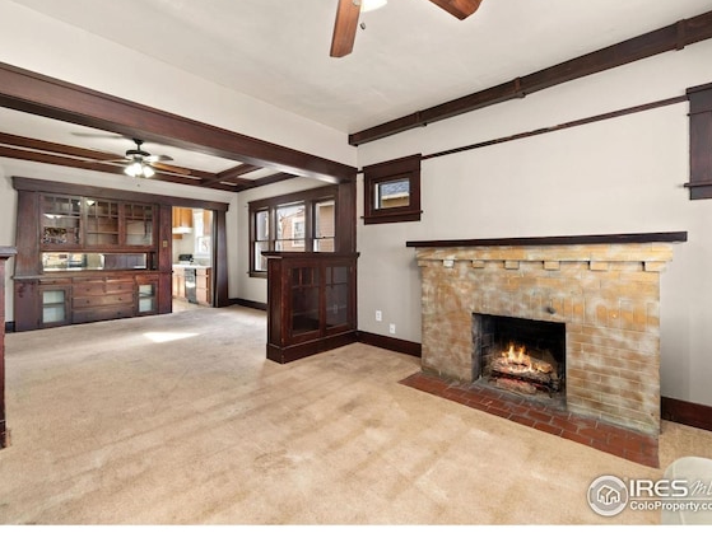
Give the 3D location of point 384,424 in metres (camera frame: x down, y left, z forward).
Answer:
(1.13, -0.19, 2.36)

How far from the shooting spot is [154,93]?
2.61 m

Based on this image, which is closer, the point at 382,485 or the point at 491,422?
the point at 382,485

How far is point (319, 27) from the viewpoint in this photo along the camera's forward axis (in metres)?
2.32

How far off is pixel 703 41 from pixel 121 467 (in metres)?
4.63

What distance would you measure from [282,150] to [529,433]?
133 inches

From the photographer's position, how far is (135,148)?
4.62 meters

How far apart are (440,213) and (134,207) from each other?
5720 mm

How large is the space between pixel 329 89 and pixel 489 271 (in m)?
2.30

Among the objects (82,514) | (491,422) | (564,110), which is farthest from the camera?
(564,110)

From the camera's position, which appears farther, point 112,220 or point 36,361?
point 112,220

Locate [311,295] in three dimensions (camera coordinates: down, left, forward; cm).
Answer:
(36, 56, 401)

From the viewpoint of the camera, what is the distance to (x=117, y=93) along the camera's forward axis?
7.89 feet

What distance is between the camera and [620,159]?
8.91 ft

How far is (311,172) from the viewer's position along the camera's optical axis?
3945 millimetres

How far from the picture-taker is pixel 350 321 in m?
4.48

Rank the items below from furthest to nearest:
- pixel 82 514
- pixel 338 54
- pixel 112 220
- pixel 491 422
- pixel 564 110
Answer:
pixel 112 220 → pixel 564 110 → pixel 491 422 → pixel 338 54 → pixel 82 514

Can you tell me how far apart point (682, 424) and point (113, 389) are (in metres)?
4.47

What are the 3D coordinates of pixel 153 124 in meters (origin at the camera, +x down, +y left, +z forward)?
(-1.16, 1.65, 2.58)

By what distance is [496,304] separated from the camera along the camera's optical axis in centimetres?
298

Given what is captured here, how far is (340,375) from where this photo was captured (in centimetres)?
326

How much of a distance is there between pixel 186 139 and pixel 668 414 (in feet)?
14.3
